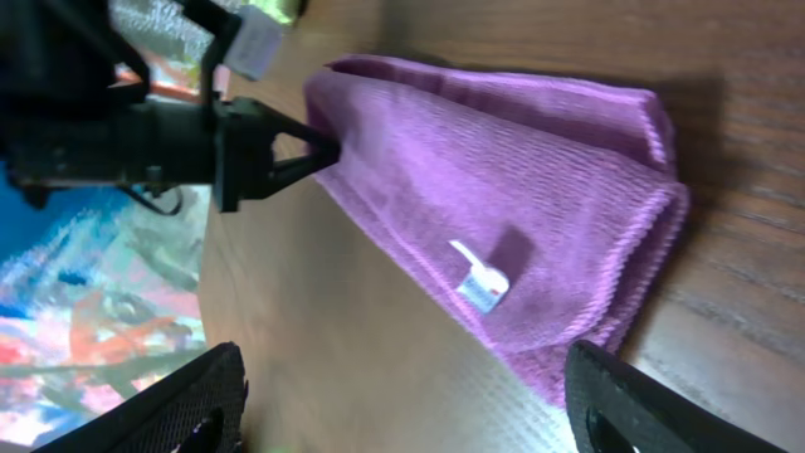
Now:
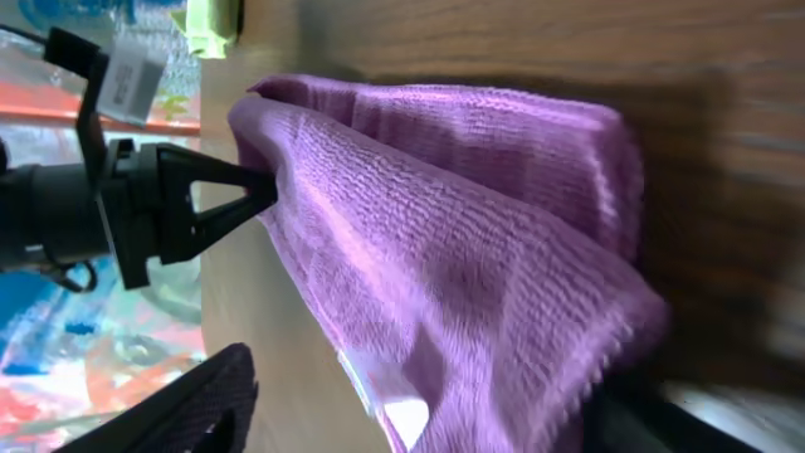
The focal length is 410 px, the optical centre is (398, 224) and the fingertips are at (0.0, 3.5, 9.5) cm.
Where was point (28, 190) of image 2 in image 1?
[153, 121]
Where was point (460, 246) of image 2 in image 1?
[554, 172]
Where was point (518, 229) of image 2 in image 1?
[598, 160]
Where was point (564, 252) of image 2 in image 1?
[628, 168]
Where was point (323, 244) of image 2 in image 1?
[401, 190]
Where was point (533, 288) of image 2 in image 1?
[609, 189]
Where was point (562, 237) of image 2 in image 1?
[627, 162]
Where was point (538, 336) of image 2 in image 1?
[612, 214]
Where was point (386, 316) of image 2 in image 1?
[465, 235]
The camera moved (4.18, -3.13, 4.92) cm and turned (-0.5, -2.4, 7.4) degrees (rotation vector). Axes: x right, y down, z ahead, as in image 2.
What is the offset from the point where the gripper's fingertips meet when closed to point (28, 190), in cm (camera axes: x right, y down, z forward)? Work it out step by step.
In image 1: (153, 121)
Lens distortion: small
Without the rotation = (153, 121) rotated by (0.5, 2.4, -7.4) degrees = (164, 150)
Shift in x = 164 - 28 = 136 px
Pixels from centre = 164 - 398 = -234 px
Depth = (focal length * move right - pixels from centre * move ahead) / shift = (410 * 4.18 - (-234) * 4.92) / 136 = (1713.8 - (-1151.28)) / 136 = 2865.08 / 136 = 21.1 cm
Right of the camera ≈ -19.4 cm
Down from the camera ≈ -1.8 cm
Offset = (right, down, depth) - fingertips = (-19.4, -1.8, 21.1) - (0.0, 3.5, 9.5) = (-19.4, -5.3, 11.6) cm
If I closed now, would that point be between the fingertips? no
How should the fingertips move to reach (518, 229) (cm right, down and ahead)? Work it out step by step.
In image 1: (598, 160)
Lens distortion: small
Without the rotation = (598, 160) rotated by (0.5, 2.4, -7.4) degrees = (610, 128)
Shift in y = 128 - 229 = -101 px
Pixels from centre = 128 - 224 = -96 px
Depth = (focal length * move down - pixels from centre * move ahead) / shift = (410 * (-3.13) - (-96) * 4.92) / (-101) = (-1283.3 - (-472.32)) / (-101) = -810.98 / (-101) = 8.0 cm
Right of the camera = (x - centre x) * depth / focal length = (518 - 398) * 8.0 / 410 = 2.3 cm
Down from the camera = (y - centre y) * depth / focal length = (229 - 224) * 8.0 / 410 = 0.1 cm
Offset = (right, down, depth) - fingertips = (2.3, 0.1, 8.0) - (0.0, 3.5, 9.5) = (2.3, -3.4, -1.5) cm
If I closed now, would that point be between the fingertips? no
